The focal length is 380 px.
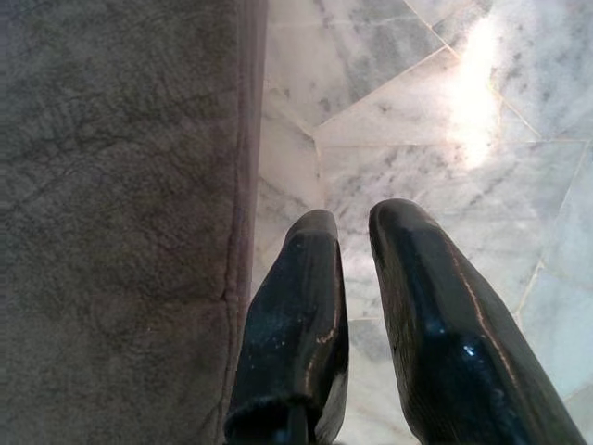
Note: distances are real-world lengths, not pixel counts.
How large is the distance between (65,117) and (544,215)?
749mm

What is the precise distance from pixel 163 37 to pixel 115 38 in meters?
0.01

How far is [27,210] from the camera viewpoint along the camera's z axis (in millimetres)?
111

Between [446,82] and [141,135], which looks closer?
[141,135]

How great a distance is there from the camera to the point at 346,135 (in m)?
0.66

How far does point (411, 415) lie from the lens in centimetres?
6.5

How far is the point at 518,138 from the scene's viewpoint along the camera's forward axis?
0.67 metres

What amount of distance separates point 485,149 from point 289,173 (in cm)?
35.3

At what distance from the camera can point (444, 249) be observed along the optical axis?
67 mm

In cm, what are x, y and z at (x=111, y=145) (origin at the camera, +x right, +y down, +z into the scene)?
(-5.6, -2.2, 11.3)

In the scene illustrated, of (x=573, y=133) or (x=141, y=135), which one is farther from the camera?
(x=573, y=133)

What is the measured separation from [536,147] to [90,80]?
29.58 inches

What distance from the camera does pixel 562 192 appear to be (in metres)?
0.66

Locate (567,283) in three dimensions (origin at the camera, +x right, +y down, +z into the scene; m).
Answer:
(0.475, 0.115, 0.646)

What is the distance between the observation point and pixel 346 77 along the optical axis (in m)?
0.67

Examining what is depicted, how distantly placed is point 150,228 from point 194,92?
4.4cm

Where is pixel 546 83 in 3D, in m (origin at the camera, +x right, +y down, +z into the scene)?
(0.462, -0.245, 0.681)

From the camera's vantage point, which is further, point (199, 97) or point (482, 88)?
point (482, 88)

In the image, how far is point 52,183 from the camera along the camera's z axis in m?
0.11

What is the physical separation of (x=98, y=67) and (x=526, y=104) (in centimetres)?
75.8

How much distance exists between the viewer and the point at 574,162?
0.67 metres
